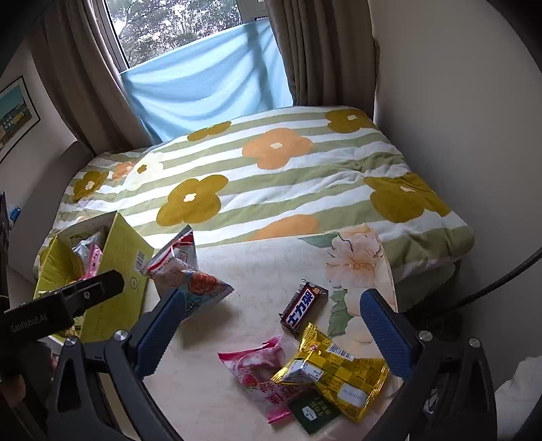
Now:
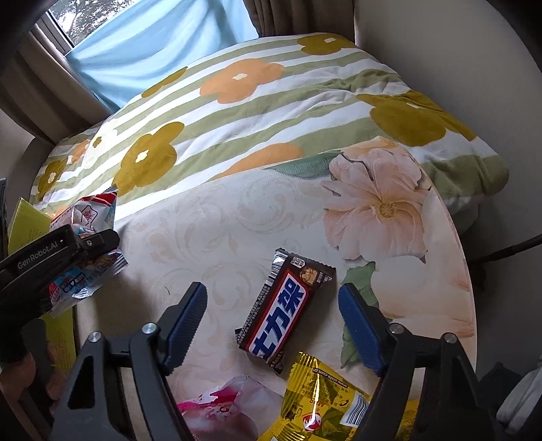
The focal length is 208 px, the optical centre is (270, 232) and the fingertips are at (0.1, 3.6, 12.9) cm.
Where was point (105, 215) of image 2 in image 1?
[192, 253]
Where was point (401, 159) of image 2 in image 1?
[371, 240]
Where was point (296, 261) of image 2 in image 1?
[311, 284]
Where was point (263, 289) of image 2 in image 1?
[295, 294]
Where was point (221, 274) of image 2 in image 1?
[272, 288]
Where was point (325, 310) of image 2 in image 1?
[321, 307]
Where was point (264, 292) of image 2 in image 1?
[296, 296]
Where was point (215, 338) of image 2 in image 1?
[265, 319]
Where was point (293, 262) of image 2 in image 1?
[309, 284]
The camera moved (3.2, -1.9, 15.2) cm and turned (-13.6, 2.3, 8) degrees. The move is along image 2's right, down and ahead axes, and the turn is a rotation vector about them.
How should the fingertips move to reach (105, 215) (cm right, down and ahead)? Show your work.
In image 1: (192, 253)
Lens distortion: too large to triangulate
Depth by eye ≈ 14.0 cm
Right of the camera ≈ -14.6 cm
Down from the camera ≈ -1.5 cm
From the fingertips = (right, down, depth) - fingertips = (-14.6, -1.5, 14.0) - (0.1, 3.6, 12.9) = (-14.7, -5.1, 1.1) cm
Between the fingers? no
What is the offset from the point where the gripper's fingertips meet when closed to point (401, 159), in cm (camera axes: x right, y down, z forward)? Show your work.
In image 1: (371, 240)
Lens distortion: too large to triangulate
Depth by eye ≈ 13.1 cm
Right of the camera ≈ 10.2 cm
Down from the camera ≈ -5.6 cm
From the fingertips = (right, down, depth) - fingertips = (10.2, -5.6, 13.1) - (0.1, 3.6, 12.9) = (10.1, -9.2, 0.2) cm
Between the fingers? no
